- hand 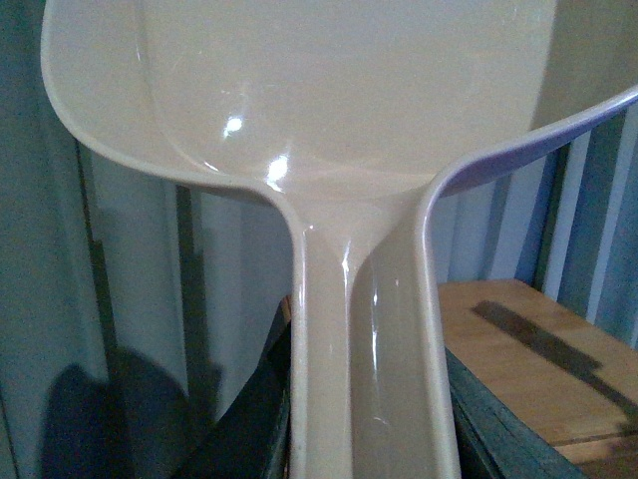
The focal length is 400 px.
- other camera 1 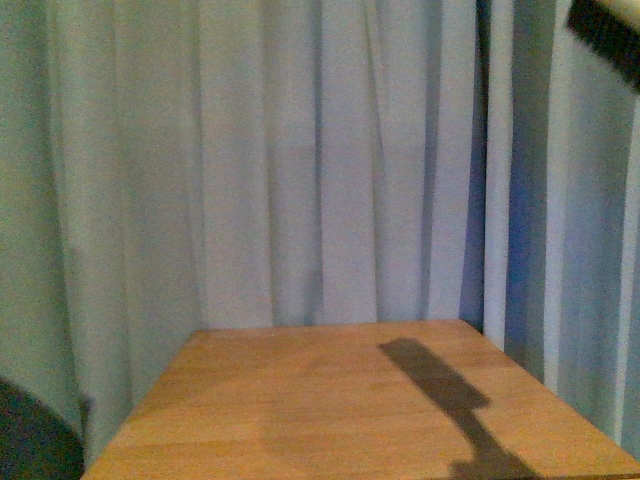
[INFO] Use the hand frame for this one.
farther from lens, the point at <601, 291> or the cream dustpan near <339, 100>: The point at <601, 291>
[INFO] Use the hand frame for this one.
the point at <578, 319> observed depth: 26.8 inches
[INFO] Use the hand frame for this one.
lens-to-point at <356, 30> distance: 6.6 inches
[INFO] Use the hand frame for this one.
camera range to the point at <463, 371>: 3.1 inches
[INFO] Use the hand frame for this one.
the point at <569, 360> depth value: 21.7 inches
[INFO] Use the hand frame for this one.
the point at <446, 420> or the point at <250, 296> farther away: The point at <250, 296>
